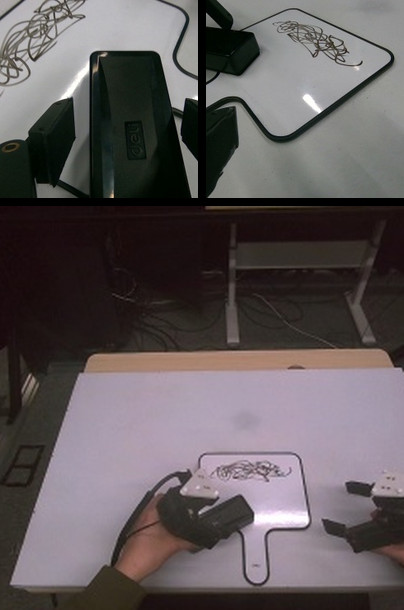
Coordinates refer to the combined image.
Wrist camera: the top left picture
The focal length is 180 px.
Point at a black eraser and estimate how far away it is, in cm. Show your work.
Position in the image: (131, 124)
Endpoints: (90, 124), (174, 124)
Span in the image = 174 - 90 = 84 px
Physical span ≈ 4.6 cm
Depth = focal length × physical span / span in the image = 180 × 4.6 / 84 = 9.9 cm
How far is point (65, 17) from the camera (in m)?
0.175
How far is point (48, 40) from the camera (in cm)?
16.0
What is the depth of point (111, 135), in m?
0.096
